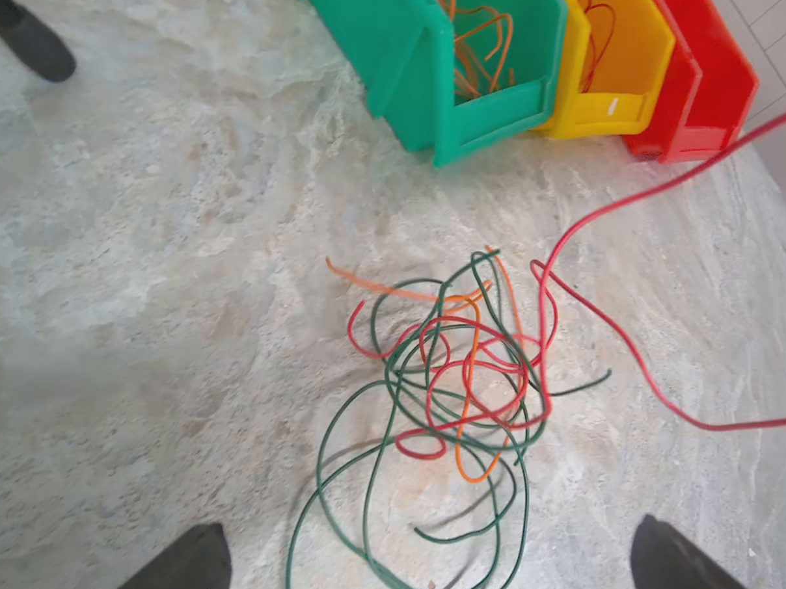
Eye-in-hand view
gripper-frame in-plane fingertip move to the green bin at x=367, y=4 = Left 3.7cm, then up 11.2cm.
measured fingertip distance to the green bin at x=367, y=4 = 25.3cm.
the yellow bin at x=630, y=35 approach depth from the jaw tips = 34.0cm.
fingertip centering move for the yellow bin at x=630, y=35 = Right 16.0cm, then up 10.1cm.
